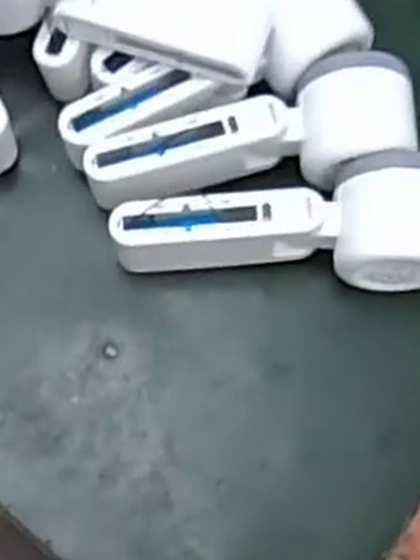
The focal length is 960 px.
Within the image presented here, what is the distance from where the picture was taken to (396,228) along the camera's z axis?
1.556 ft

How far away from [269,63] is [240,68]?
30mm

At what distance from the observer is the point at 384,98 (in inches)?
19.33

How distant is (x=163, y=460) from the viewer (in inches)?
18.36

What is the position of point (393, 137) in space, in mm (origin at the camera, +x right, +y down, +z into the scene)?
(92, -71, 489)

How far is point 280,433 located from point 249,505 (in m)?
0.040

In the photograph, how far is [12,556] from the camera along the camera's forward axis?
570 mm

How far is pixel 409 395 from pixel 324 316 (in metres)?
0.059

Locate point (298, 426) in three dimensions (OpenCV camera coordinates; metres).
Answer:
(0.044, 0.074, 0.480)

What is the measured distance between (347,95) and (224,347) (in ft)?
0.462

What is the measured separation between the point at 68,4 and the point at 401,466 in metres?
0.282

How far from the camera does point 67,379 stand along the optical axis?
48.0 centimetres

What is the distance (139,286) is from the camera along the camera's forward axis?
0.503 m

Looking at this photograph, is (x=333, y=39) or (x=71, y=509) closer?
(x=71, y=509)

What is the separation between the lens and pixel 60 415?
1.558 feet

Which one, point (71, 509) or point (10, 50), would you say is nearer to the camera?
point (71, 509)

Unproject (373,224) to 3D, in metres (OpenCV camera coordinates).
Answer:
(0.080, -0.027, 0.476)

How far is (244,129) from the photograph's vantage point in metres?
0.486

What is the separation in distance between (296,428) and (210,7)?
0.216 m

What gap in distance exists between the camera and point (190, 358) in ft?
1.595
